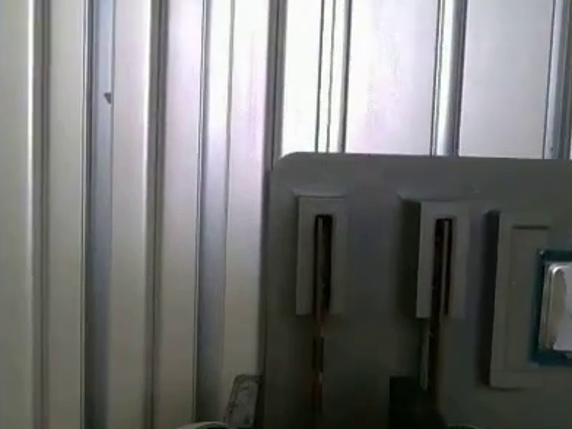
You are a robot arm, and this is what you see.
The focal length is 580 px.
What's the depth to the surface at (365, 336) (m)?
about 0.191 m
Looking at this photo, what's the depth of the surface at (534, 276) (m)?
about 0.184 m
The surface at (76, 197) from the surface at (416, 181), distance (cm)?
about 11.5 cm
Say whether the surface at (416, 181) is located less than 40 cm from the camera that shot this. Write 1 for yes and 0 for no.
1
